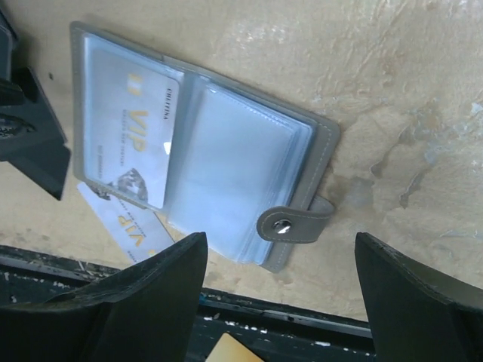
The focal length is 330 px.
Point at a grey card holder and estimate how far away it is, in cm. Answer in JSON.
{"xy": [205, 151], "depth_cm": 18.1}
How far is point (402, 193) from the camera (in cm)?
16.7
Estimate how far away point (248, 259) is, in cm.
20.1
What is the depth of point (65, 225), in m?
0.272
